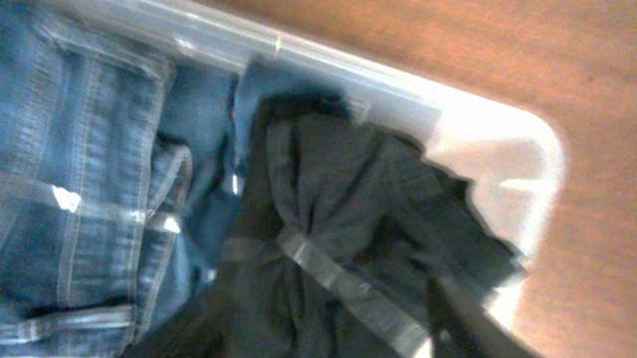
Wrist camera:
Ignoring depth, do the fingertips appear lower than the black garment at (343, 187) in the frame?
Yes
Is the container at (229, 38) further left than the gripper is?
Yes
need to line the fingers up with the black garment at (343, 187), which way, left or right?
right
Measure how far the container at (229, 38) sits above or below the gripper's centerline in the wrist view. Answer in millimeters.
up by 68
